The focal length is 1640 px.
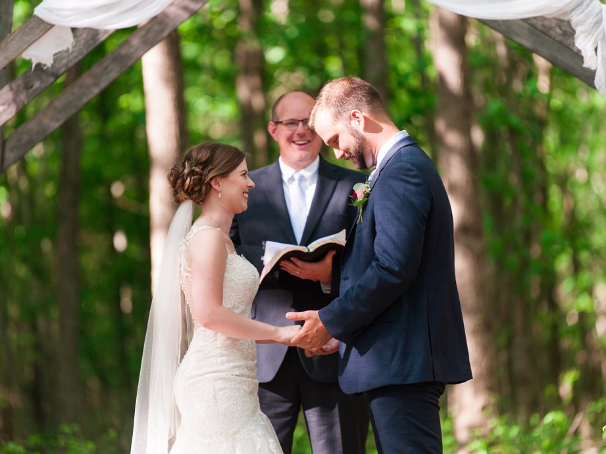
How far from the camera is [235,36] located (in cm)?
2329

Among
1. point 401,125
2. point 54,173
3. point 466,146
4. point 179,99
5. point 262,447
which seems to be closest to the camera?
point 262,447

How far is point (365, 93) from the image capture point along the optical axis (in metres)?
6.41

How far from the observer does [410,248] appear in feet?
19.6

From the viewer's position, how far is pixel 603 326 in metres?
18.1

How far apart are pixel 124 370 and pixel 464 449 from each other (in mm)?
16804

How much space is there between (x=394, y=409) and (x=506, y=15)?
2267mm

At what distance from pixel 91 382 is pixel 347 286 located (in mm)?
26285

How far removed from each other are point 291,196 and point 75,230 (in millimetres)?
12863

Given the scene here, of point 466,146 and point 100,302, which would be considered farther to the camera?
point 100,302

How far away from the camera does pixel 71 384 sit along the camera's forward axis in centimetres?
1983

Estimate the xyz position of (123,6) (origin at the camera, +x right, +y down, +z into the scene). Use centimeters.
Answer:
(-89, -110, 815)

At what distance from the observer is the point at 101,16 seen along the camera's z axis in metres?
8.15

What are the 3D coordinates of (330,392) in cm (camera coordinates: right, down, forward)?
(13, 76, 751)

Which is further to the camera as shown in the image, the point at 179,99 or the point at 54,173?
the point at 54,173

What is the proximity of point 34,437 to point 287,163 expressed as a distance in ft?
24.0

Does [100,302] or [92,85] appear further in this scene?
[100,302]

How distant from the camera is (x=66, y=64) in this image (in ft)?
28.9

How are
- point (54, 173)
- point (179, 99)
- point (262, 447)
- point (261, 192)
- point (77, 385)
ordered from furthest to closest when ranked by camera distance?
point (54, 173), point (77, 385), point (179, 99), point (261, 192), point (262, 447)

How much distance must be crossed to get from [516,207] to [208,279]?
11.6m

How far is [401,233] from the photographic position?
19.6 feet

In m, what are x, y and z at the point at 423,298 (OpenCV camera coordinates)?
(0.45, 0.27, 6.14)

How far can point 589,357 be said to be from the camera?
1797cm
